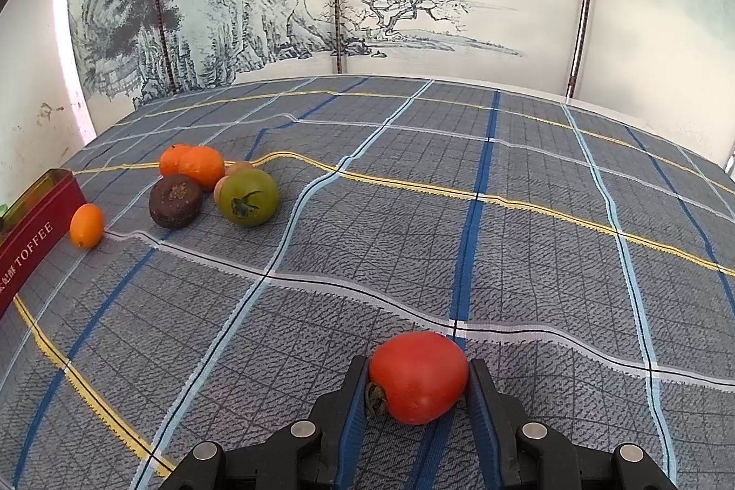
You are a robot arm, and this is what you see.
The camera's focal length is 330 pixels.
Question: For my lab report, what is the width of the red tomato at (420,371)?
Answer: around 3.1 centimetres

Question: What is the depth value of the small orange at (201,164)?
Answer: around 20.3 centimetres

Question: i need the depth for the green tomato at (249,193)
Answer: around 17.4 centimetres

